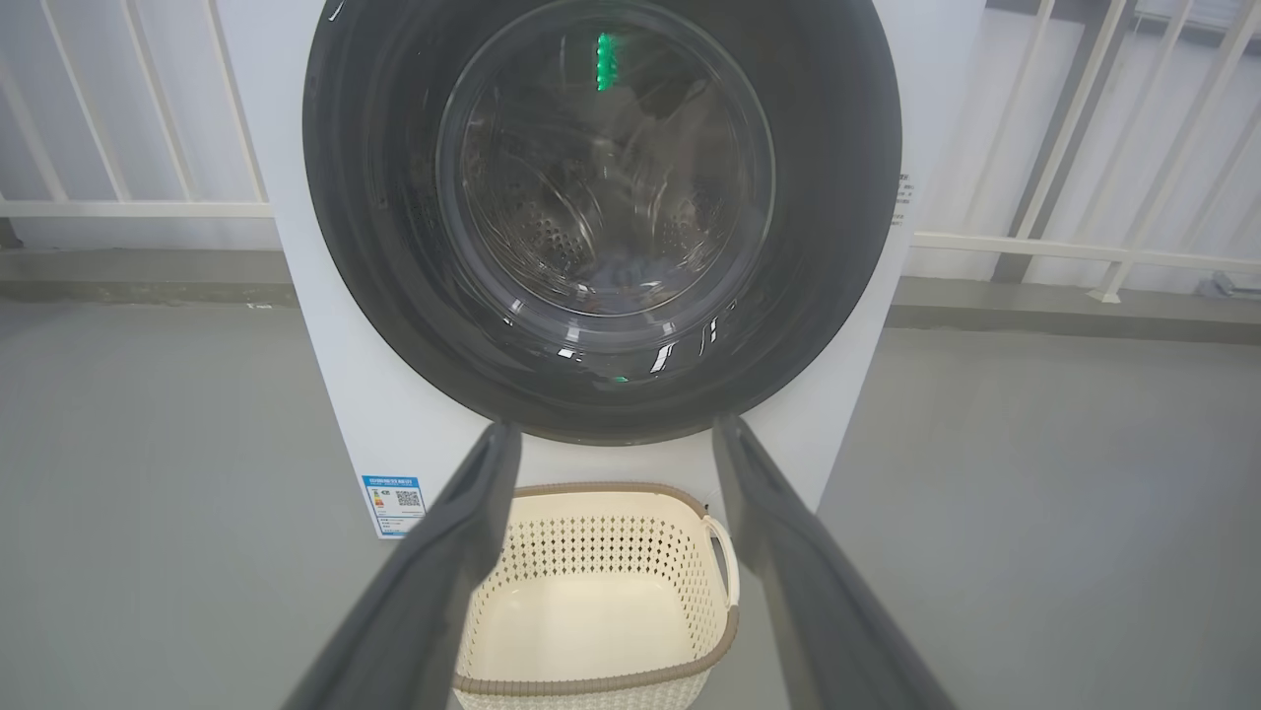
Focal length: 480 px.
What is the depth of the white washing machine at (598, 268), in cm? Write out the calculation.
Real size: about 55.4 cm
Endpoints: (290, 268), (899, 268)
Size in pixels = 899 - 290 = 609 px
Distance = focal length * real size / size in pixels = 480 * 55.4 / 609 = 43.7 cm
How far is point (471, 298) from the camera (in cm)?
44.0
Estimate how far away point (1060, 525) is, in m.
0.674
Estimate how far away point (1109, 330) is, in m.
1.172
